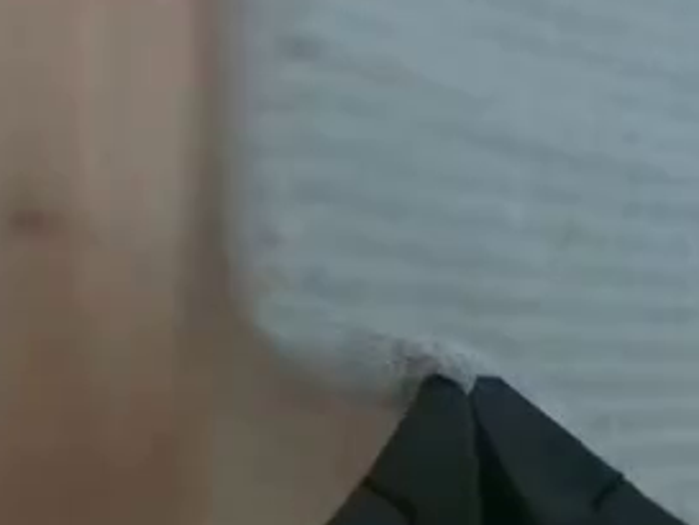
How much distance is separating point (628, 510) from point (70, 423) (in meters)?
0.08

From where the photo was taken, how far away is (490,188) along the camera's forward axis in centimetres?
14.8

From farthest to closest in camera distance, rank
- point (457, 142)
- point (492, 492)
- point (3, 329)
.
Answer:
point (457, 142) > point (3, 329) > point (492, 492)

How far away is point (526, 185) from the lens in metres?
0.15

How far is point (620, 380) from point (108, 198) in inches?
3.99

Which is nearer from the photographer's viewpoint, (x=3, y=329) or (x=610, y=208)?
(x=3, y=329)

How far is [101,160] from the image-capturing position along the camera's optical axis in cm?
12.1

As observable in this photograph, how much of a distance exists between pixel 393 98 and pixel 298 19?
0.02m

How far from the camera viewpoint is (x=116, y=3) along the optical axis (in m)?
0.12

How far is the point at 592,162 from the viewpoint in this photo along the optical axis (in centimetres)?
15.8

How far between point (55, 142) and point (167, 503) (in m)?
0.06

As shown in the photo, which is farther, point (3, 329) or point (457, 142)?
point (457, 142)

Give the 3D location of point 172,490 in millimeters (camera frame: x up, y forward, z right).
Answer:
(-34, 125, -26)

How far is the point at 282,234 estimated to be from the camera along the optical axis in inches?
5.20

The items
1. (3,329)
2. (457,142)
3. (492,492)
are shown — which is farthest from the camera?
(457,142)

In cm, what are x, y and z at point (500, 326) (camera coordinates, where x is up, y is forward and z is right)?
(-1.2, 14.9, 2.7)

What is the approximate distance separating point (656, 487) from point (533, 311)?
0.05m

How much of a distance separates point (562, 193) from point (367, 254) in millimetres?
42

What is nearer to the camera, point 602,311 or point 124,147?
point 124,147

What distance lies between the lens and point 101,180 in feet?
0.40

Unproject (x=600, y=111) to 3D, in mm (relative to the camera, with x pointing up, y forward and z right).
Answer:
(29, 159, 48)

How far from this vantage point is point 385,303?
139mm

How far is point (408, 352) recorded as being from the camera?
141 mm
